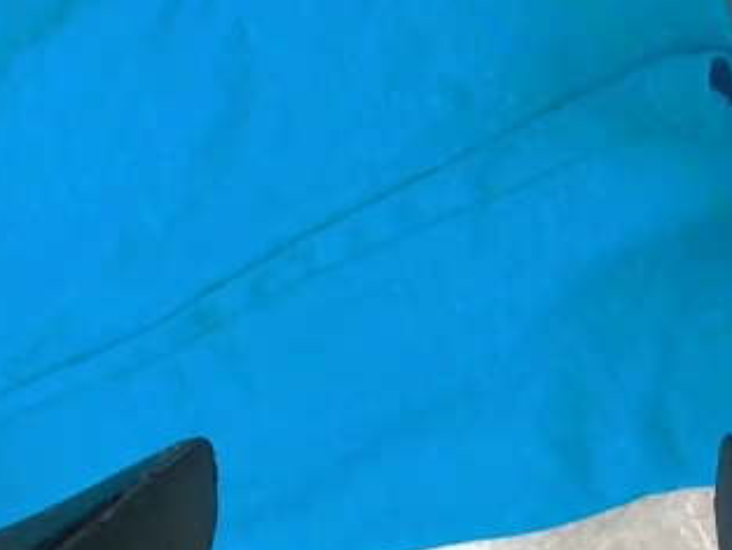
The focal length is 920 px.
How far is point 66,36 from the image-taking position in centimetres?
27.4

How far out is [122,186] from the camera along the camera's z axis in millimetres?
281

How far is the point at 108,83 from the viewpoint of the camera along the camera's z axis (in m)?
0.274

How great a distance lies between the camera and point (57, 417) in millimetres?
319

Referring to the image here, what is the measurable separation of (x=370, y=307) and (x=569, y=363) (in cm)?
5.8

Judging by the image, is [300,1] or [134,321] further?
[134,321]

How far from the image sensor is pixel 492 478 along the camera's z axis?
256 millimetres

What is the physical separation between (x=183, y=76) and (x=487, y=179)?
0.090m

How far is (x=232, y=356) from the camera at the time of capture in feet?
0.929

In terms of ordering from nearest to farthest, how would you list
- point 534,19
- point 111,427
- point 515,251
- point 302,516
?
point 534,19 → point 515,251 → point 302,516 → point 111,427

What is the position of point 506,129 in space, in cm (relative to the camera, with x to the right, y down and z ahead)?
(3.5, -3.5, 22.7)

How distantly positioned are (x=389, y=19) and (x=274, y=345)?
9.9 cm

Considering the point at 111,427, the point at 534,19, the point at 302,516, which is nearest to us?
the point at 534,19

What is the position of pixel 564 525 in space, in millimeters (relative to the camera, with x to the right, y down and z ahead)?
(57, 72, 255)

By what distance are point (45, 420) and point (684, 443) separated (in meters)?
0.211

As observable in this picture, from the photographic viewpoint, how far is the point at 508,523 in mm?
258

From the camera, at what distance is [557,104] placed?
217 mm

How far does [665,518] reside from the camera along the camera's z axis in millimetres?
241

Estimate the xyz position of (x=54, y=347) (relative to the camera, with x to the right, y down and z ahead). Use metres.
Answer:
(-0.098, 0.024, 0.308)

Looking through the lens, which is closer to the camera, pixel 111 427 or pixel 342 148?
pixel 342 148

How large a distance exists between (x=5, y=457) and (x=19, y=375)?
0.123 ft

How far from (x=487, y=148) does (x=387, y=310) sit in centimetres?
5.5
